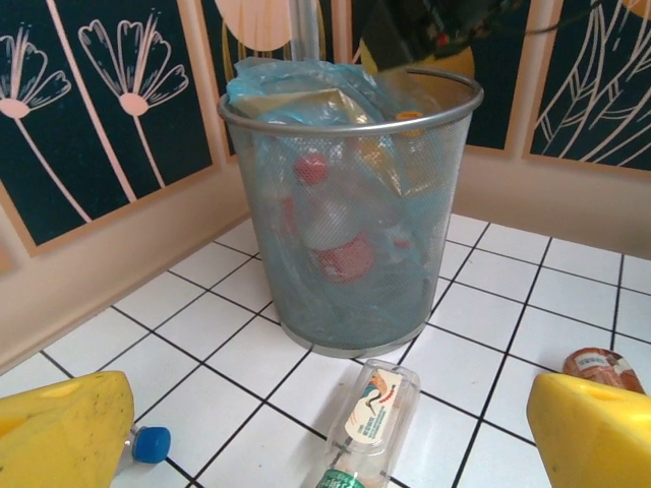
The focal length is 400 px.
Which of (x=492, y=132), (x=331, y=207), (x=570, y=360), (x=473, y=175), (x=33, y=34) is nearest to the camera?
(x=331, y=207)

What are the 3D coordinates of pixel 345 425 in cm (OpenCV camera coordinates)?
(1.9, 15.3, 34.3)

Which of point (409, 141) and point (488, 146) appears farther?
point (488, 146)

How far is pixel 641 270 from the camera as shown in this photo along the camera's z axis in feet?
1.887

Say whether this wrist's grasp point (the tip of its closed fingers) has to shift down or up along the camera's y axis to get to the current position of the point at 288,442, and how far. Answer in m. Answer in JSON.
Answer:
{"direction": "down", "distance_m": 0.158}

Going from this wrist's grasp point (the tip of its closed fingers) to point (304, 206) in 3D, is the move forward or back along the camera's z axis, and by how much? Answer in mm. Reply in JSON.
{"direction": "forward", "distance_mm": 283}

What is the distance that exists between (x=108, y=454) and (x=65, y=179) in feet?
1.789

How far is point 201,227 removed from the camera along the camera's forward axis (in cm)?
74.0

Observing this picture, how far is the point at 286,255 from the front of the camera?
425mm

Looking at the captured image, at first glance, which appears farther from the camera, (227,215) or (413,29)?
(227,215)

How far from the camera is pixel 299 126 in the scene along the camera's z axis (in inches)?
12.63

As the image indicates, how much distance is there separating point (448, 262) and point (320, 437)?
0.341m

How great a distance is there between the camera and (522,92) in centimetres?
65.1

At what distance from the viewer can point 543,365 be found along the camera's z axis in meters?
0.450

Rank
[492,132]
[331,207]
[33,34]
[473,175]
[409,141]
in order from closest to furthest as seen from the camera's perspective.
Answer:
1. [409,141]
2. [331,207]
3. [33,34]
4. [492,132]
5. [473,175]

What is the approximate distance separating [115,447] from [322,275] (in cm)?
34.0

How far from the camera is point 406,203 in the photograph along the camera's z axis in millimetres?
370

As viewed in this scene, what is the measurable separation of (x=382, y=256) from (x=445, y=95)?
190 millimetres

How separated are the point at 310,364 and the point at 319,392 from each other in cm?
4.1

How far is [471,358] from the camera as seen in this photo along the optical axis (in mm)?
464

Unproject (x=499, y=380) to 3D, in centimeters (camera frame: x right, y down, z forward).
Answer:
(19.3, 14.7, 43.7)

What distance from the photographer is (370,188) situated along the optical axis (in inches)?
13.90

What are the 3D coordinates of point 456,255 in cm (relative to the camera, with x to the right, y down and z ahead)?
(21.0, 1.5, 63.7)

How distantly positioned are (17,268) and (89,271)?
0.090 meters

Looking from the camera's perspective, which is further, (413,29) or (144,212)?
(144,212)

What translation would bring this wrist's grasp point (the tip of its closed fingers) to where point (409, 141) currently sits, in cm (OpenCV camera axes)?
(7.0, -12.1, 23.9)

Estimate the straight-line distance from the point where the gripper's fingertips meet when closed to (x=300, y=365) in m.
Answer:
0.393
